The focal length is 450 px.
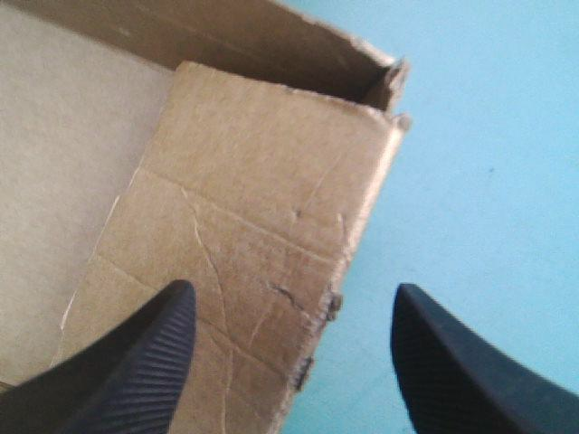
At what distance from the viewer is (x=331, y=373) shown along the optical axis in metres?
0.239

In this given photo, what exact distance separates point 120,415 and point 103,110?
19.0 centimetres

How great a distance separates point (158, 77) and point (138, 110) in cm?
2.0

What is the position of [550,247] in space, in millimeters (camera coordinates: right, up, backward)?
(140, -28, -242)

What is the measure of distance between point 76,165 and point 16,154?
0.099 ft

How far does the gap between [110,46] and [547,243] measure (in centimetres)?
25.2

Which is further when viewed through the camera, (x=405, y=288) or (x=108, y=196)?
(x=108, y=196)

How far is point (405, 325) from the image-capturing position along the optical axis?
0.109m

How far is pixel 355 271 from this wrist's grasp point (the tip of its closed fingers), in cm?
12.3

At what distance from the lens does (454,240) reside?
0.241 metres

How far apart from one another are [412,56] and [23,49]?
7.89 inches

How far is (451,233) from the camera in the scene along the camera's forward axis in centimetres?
24.1

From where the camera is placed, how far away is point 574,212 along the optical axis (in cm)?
24.2

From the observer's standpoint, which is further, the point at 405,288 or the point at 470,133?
the point at 470,133

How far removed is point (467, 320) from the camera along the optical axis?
24.2 cm

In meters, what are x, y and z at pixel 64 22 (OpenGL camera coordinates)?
(-0.111, 0.086, -0.224)

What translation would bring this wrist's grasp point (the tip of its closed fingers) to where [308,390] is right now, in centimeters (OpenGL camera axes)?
(0.9, -7.1, -11.7)

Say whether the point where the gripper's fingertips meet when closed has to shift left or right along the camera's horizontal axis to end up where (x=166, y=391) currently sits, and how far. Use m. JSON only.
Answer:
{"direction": "left", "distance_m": 0.029}

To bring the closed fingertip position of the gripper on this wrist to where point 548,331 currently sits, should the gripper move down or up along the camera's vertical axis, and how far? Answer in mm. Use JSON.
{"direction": "down", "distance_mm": 41}

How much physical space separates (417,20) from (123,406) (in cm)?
22.5

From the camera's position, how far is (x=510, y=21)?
0.237 m

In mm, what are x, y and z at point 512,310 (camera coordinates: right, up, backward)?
(120, -62, -242)

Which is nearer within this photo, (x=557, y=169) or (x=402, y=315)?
(x=402, y=315)

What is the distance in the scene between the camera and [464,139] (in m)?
0.239

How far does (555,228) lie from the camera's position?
0.242 m
